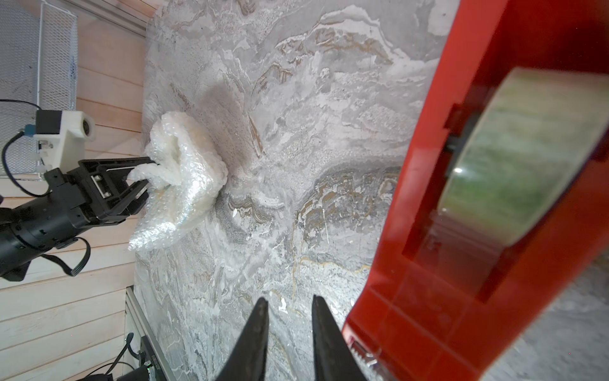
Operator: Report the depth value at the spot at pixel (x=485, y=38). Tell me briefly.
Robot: 0.070m.
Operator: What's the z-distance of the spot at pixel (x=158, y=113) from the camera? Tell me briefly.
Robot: Roughly 0.489m from the viewpoint.
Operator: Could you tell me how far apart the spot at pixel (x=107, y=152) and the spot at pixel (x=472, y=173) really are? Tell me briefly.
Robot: Close to 0.771m.
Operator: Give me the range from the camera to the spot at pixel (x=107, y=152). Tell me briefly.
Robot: It's about 0.585m away.
